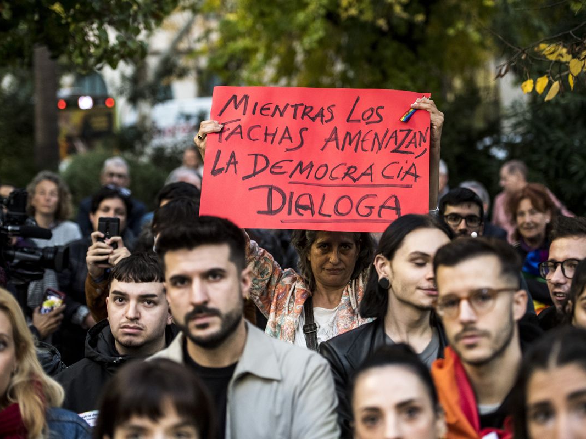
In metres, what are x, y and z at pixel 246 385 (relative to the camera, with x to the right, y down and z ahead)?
(-0.18, 0.66, 3.59)

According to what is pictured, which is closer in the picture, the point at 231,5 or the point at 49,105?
the point at 49,105

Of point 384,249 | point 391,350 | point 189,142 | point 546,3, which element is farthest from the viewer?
point 189,142

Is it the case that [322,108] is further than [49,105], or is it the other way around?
[49,105]

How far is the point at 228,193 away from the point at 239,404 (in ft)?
5.41

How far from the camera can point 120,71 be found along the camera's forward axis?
67.5 feet

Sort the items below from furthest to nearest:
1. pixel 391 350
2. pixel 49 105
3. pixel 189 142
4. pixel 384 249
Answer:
pixel 189 142
pixel 49 105
pixel 384 249
pixel 391 350

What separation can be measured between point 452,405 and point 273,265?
72.9 inches

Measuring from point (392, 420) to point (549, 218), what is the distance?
173 inches

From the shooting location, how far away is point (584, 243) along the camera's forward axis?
496 cm

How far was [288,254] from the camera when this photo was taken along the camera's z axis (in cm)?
720

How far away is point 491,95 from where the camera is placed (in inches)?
643

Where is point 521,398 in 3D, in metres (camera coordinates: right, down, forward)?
(0.78, 0.61, 3.05)

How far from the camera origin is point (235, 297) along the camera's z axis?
11.9 feet

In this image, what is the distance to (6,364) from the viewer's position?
3634mm

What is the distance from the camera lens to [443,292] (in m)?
3.54

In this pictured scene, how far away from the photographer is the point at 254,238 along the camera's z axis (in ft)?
20.2

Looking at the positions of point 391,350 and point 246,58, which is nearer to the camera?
point 391,350

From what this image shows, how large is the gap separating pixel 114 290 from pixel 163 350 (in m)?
1.29

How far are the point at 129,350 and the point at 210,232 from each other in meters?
1.43

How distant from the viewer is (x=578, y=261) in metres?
4.93

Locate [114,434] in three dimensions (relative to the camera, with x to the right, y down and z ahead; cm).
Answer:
(-64, 77, 321)

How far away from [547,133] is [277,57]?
5.81 meters
